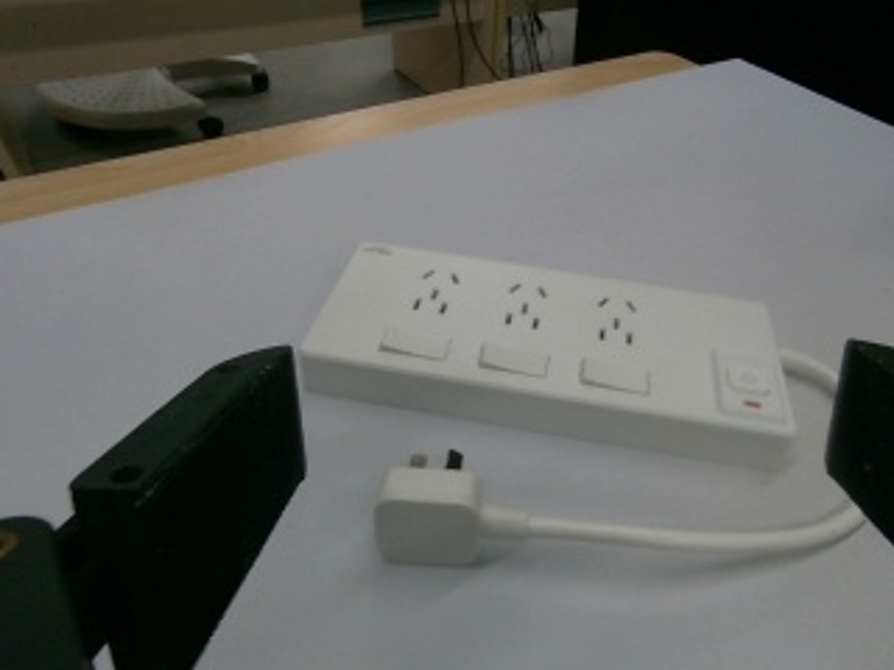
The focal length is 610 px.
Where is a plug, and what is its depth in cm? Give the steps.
Position in the image: (428, 506)
Opposite edges: (375, 508), (479, 508)
Apparent span = 479 - 375 = 104 px
Real span ≈ 3.5 cm
Distance = focal length × real span / apparent span = 610 × 3.5 / 104 = 20.5 cm
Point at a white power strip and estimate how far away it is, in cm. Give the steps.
Position in the image: (613, 361)
Opposite edges: (322, 314), (782, 389)
Apparent span = √((782 - 322)² + (389 - 314)²) = 466 px
Real span ≈ 20.7 cm
Distance = focal length × real span / apparent span = 610 × 20.7 / 466 = 27.1 cm
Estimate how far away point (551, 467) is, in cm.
25.5
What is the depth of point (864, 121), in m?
0.545
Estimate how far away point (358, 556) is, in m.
0.221
